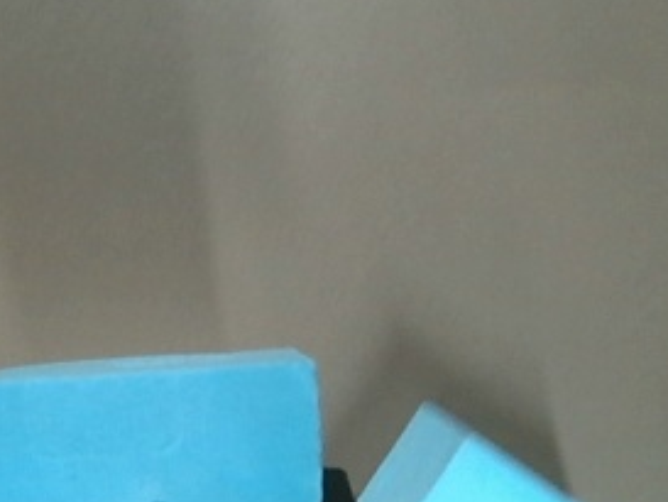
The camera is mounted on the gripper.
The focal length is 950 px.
Depth of pixel column 255, row 476 from the viewer? I need it in meters. 0.137 m or so.
Camera distance of pixel column 368, row 397? I need it in meters. Estimated at 0.319 m.
Let me know the depth of pixel column 321, row 368. I need it in meters. Close to 0.317 m.
What's the camera's distance to pixel column 524, row 99? I need it in meters. Estimated at 0.325 m.
